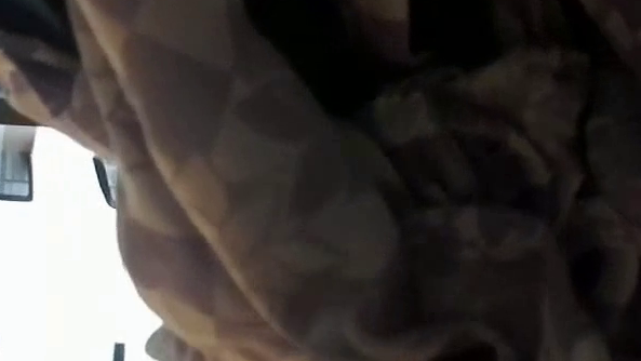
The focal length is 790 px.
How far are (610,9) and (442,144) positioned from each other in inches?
1.24

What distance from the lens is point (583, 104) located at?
122mm

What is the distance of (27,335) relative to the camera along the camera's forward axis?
4.533m

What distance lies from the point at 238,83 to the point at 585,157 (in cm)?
5.3

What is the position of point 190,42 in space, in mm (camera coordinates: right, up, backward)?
(-18, 19, -110)

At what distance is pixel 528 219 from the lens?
0.115 metres

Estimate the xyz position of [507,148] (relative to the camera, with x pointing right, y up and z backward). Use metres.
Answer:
(0.028, 0.005, -0.118)

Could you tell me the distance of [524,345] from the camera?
0.110 metres

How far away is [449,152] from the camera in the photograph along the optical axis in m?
0.119

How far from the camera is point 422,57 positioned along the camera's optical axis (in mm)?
125

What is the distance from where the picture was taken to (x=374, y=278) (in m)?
0.112

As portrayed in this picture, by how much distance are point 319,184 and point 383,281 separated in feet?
0.054

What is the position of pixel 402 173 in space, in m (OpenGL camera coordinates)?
(0.012, 0.001, -0.120)

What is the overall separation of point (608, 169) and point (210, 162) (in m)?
0.059

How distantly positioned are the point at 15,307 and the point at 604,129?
189.86 inches

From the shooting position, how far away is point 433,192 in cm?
11.9

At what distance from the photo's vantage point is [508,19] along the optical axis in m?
0.124
